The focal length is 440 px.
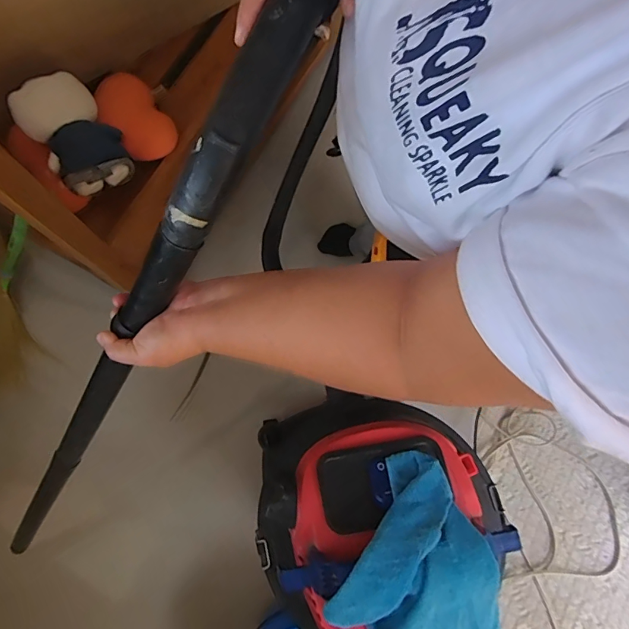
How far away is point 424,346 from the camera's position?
0.833 ft

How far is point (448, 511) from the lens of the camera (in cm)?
47.8

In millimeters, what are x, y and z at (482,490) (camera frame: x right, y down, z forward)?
(219, 232, 614)

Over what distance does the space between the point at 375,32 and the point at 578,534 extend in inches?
44.68

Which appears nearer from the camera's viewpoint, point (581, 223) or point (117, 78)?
point (581, 223)

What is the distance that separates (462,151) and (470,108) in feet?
0.08

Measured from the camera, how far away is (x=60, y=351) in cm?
117.4

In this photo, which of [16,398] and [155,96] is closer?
[155,96]

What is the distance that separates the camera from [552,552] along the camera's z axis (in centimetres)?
100.8

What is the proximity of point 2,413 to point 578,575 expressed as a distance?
53.74 inches

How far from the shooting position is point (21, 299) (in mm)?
1111

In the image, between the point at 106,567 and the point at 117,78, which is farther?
the point at 106,567

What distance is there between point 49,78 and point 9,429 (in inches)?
33.09

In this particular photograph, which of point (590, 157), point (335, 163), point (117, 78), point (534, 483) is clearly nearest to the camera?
point (590, 157)

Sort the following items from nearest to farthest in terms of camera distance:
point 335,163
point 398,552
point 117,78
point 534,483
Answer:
point 398,552
point 117,78
point 534,483
point 335,163

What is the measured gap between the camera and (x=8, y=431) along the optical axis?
1.06 metres

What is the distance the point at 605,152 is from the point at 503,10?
0.07m

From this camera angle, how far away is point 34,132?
0.69 meters

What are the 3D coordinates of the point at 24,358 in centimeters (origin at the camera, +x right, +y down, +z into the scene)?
(-76.2, 11.4, 110.7)

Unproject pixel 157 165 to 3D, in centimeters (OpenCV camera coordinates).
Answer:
(-28.5, -27.0, 77.4)

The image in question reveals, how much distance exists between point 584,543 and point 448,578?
74.8 cm

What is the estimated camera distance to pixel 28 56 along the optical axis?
722 millimetres

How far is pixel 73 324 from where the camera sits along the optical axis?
120.7cm
